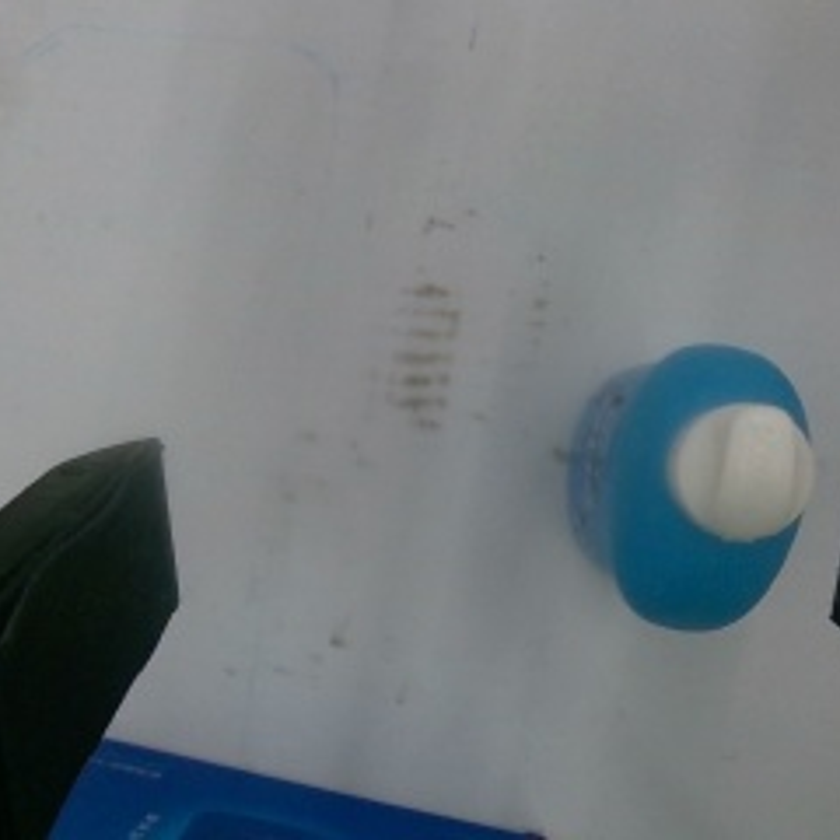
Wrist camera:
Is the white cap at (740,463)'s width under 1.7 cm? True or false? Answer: False.
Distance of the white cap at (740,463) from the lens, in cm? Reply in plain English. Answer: Seen from the camera, the white cap at (740,463) lies at a depth of 17.6 cm.
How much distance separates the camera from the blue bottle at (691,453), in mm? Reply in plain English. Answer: The depth of the blue bottle at (691,453) is 185 mm.
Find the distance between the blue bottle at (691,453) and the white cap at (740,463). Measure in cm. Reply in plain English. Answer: The white cap at (740,463) lies at a distance from the blue bottle at (691,453) of about 1.2 cm.
